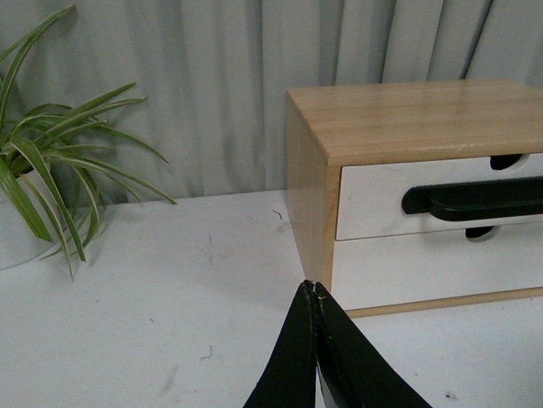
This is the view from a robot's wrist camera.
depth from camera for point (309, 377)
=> 6.6 centimeters
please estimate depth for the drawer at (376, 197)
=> 32.3 centimeters
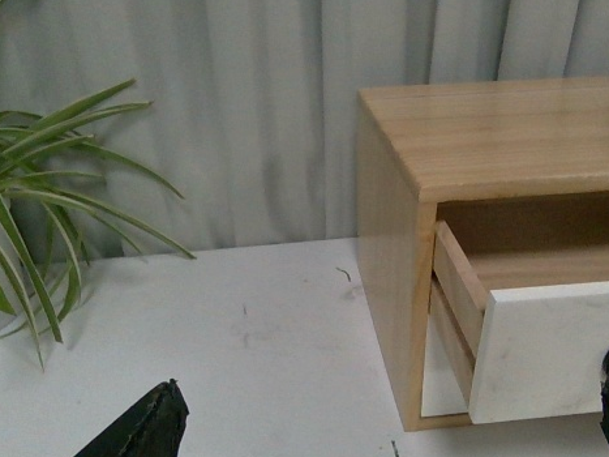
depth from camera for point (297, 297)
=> 56.8 centimeters
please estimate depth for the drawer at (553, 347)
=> 23.1 centimeters
